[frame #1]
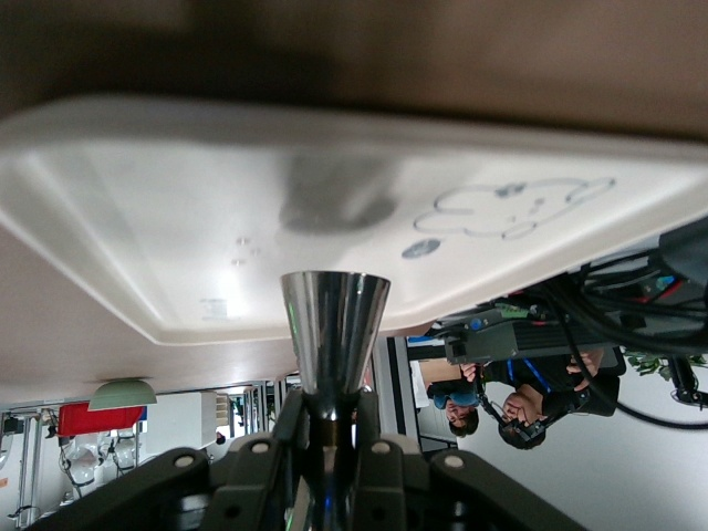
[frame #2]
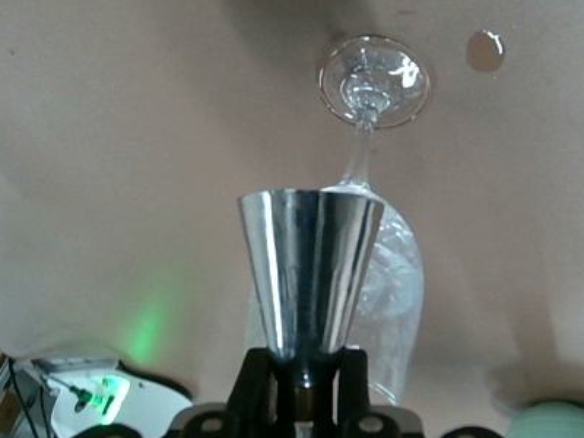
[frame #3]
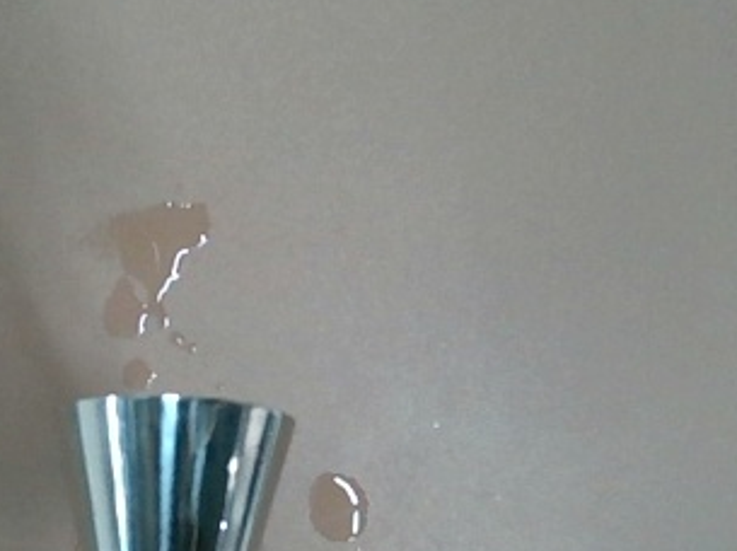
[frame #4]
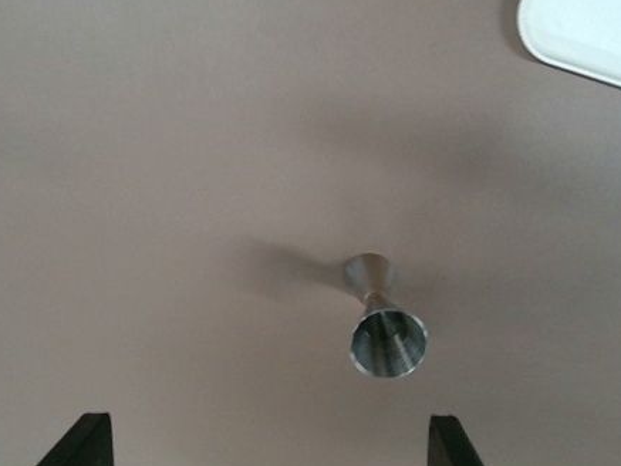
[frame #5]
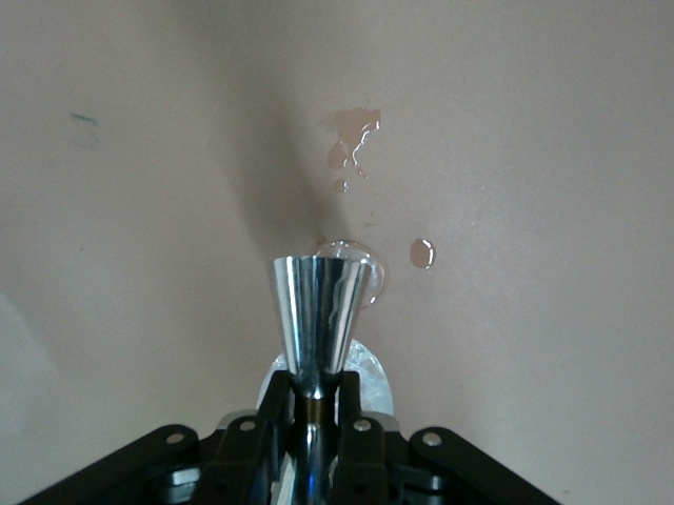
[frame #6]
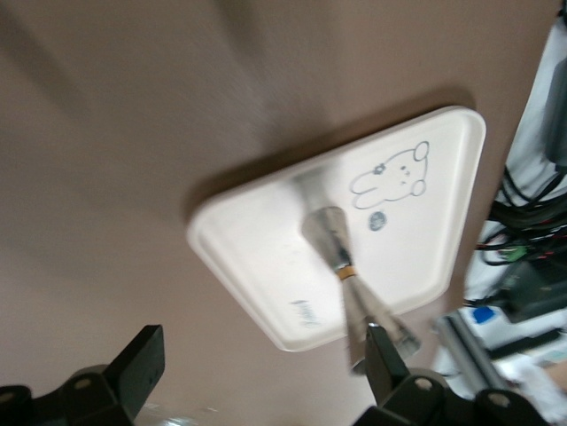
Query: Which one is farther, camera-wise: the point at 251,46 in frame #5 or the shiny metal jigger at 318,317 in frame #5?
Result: the point at 251,46 in frame #5
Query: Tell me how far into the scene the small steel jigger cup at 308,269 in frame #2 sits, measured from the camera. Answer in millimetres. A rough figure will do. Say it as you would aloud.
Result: one hundred thirty-seven millimetres
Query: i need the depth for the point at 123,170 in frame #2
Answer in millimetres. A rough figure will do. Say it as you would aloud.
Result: four hundred sixty-two millimetres
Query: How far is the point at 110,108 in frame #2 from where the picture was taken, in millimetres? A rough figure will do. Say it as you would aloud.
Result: four hundred seven millimetres
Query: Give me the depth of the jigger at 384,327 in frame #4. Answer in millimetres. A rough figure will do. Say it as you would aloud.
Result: three hundred seventy-three millimetres
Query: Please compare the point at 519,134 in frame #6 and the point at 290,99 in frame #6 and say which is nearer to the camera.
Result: the point at 290,99 in frame #6
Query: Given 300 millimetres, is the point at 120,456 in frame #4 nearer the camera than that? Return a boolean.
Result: false
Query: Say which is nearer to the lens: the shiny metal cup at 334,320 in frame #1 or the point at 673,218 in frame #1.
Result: the shiny metal cup at 334,320 in frame #1
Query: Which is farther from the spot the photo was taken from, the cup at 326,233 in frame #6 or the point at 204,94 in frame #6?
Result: the cup at 326,233 in frame #6
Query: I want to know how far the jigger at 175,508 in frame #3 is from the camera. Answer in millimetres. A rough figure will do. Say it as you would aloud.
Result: one hundred thirty millimetres
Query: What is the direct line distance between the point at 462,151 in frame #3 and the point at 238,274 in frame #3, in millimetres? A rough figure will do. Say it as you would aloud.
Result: eighty-five millimetres
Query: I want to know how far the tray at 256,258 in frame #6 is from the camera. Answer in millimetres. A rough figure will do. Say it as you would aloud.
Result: two hundred ninety-six millimetres
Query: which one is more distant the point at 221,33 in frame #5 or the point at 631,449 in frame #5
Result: the point at 631,449 in frame #5
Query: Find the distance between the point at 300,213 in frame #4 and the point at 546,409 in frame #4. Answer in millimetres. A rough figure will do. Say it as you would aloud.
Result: two hundred eighty-three millimetres
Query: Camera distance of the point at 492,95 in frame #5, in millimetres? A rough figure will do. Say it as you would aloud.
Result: two hundred seventy-six millimetres
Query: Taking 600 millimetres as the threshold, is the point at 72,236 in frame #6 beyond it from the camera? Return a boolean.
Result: false
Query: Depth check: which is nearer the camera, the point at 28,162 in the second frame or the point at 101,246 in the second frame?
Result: the point at 28,162 in the second frame
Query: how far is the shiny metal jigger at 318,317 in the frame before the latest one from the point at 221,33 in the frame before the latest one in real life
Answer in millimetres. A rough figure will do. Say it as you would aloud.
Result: two hundred thirty-one millimetres
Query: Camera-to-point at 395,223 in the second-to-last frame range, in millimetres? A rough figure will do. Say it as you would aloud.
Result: three hundred twenty-eight millimetres
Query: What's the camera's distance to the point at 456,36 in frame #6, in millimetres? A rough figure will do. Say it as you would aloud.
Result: one hundred ninety-five millimetres
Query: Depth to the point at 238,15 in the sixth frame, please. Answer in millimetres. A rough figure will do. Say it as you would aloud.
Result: one hundred fifty-seven millimetres
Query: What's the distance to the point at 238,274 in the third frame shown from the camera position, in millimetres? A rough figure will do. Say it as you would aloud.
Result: three hundred twenty millimetres
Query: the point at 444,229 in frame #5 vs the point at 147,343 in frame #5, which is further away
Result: the point at 147,343 in frame #5
